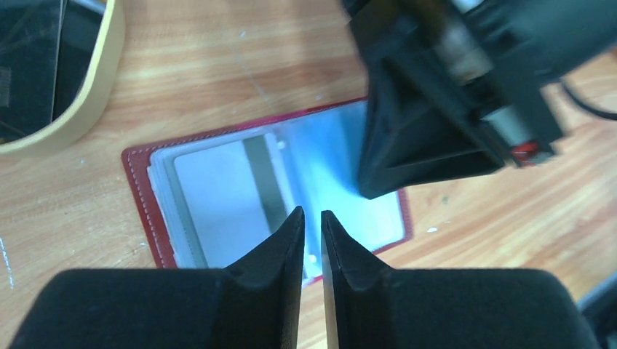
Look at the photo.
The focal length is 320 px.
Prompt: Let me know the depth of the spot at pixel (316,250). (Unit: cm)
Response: 18.7 centimeters

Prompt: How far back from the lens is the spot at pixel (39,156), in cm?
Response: 14.1 centimeters

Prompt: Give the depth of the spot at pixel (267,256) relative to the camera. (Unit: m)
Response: 0.090 meters

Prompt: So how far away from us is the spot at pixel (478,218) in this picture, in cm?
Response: 25.4 centimeters

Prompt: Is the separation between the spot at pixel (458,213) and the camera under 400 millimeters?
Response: yes

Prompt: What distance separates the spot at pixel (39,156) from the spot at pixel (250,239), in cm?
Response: 10.4 centimeters

